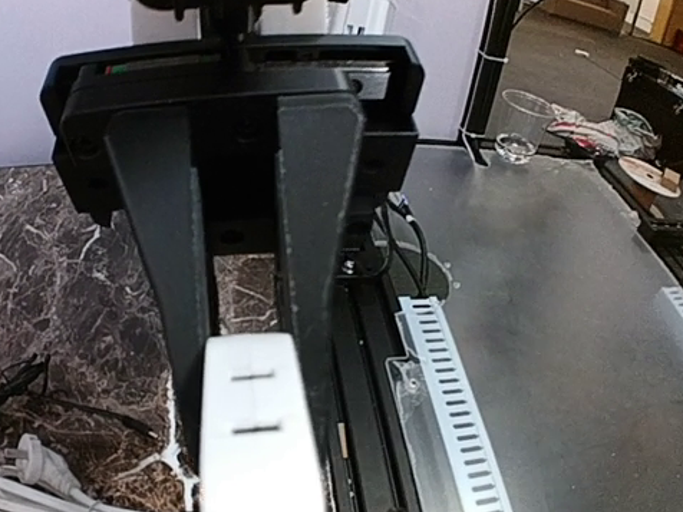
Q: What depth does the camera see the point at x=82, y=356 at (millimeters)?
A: 360 millimeters
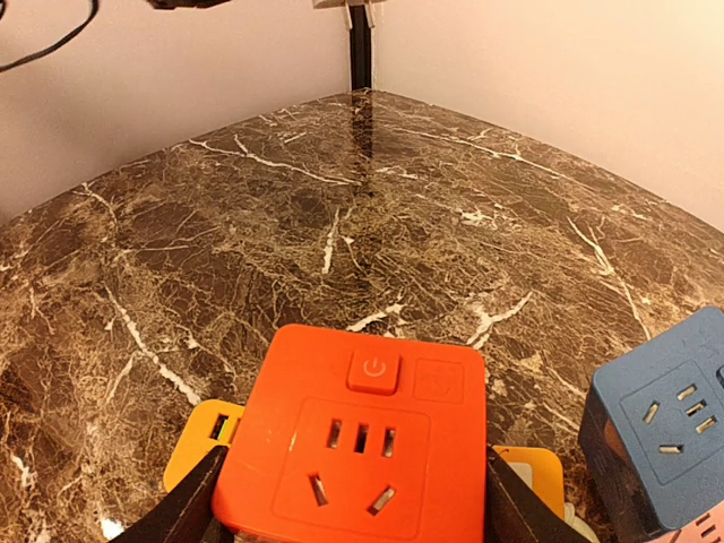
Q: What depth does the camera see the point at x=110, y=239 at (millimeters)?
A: 314 millimeters
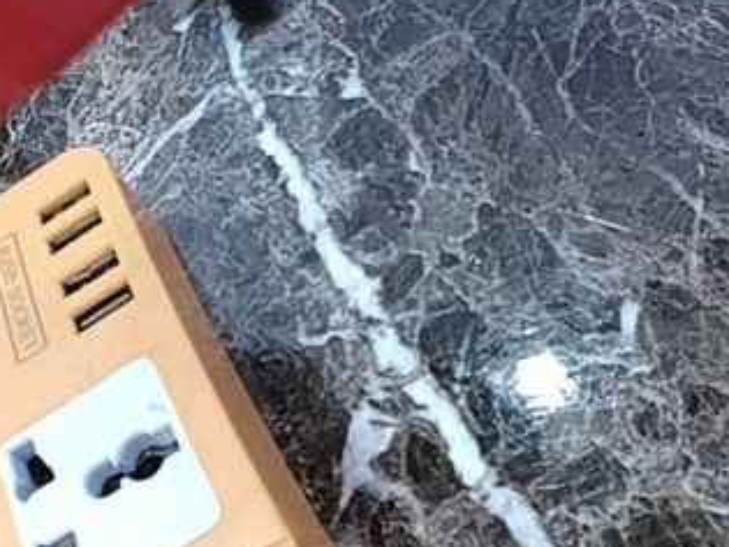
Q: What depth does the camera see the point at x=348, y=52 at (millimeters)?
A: 207 millimeters
